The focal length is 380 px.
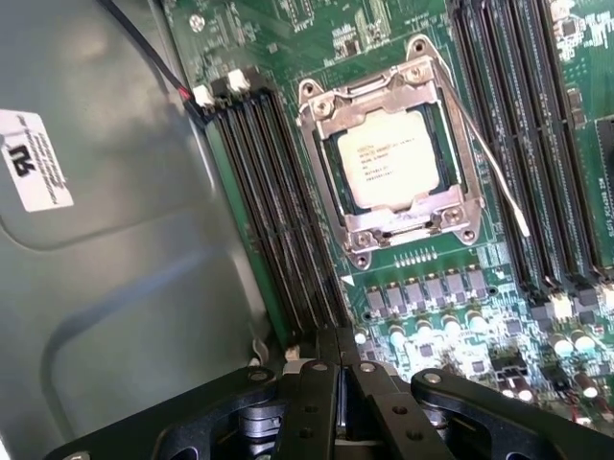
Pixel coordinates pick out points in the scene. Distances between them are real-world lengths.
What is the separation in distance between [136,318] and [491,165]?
161 millimetres

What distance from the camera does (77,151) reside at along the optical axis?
5.03 inches

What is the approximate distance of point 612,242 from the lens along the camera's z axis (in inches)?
6.92

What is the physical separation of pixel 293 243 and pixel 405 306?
0.070 meters

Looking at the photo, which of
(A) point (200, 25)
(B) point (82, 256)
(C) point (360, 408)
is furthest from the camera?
(A) point (200, 25)

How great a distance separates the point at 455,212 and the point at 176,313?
13.7 cm

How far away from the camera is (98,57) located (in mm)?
149

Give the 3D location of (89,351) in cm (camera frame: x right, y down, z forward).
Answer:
(-6.6, 3.6, 11.4)

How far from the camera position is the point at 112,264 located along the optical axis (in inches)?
5.15

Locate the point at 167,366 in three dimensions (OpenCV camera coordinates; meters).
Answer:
(-0.054, 0.051, 0.146)

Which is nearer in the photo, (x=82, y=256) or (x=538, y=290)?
(x=82, y=256)

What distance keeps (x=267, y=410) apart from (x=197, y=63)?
0.182m

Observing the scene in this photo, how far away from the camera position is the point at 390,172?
18.3 cm

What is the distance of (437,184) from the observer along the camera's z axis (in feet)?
0.592

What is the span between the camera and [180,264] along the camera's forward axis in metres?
0.167

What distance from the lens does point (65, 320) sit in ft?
0.356

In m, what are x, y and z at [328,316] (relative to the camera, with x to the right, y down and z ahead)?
(0.013, 0.047, 0.215)

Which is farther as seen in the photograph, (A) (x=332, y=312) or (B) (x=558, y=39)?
(A) (x=332, y=312)

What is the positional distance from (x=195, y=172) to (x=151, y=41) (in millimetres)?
68

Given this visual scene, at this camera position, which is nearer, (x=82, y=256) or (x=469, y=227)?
(x=82, y=256)

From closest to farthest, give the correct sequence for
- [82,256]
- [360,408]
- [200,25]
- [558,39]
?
[360,408]
[82,256]
[558,39]
[200,25]

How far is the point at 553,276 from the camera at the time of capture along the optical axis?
0.180m

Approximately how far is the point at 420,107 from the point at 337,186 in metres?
0.055
